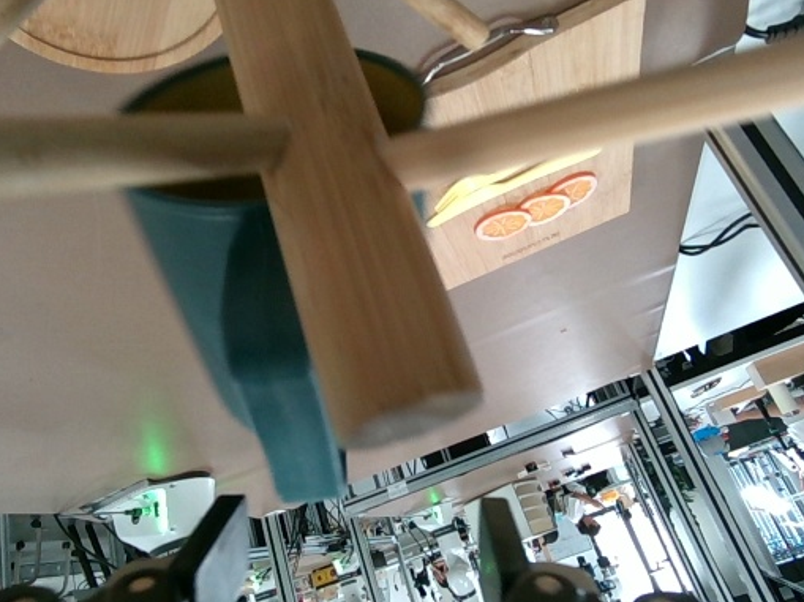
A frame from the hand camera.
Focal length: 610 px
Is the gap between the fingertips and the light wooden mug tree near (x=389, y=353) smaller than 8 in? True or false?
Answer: true
